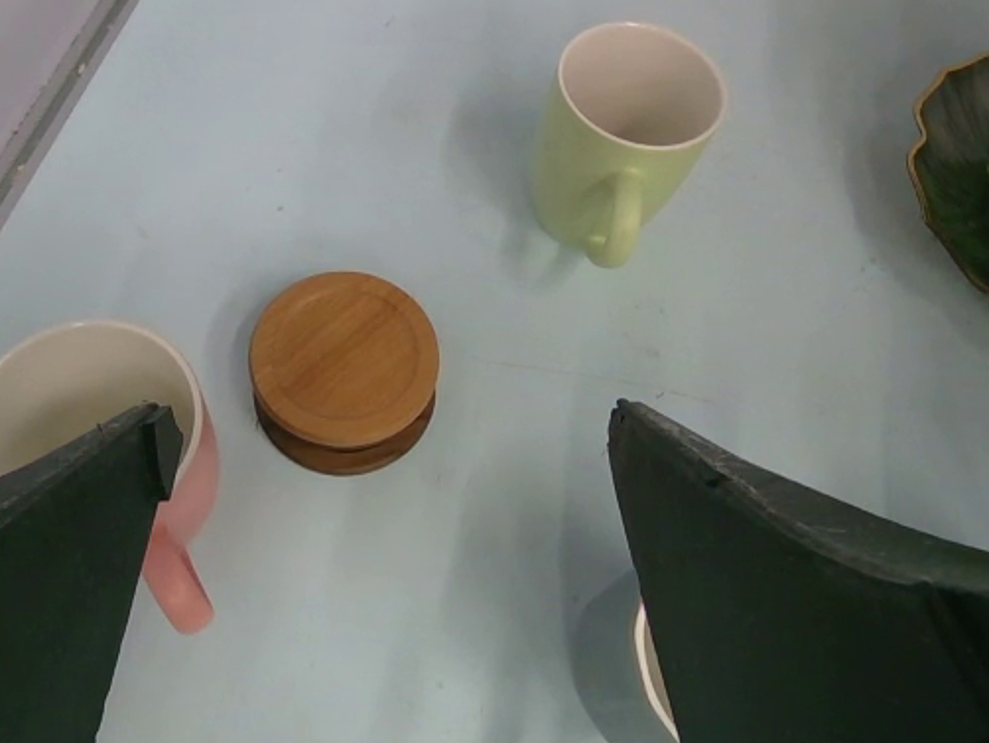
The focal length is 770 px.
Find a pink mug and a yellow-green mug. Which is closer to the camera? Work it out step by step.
Pink mug: pixel (75, 373), depth ≈ 29.7 cm
Yellow-green mug: pixel (635, 107), depth ≈ 40.3 cm
Comparison: 29.7 < 40.3
Closer to the camera: pink mug
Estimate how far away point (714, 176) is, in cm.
46.7
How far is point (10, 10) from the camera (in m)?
0.478
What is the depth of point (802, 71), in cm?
51.3
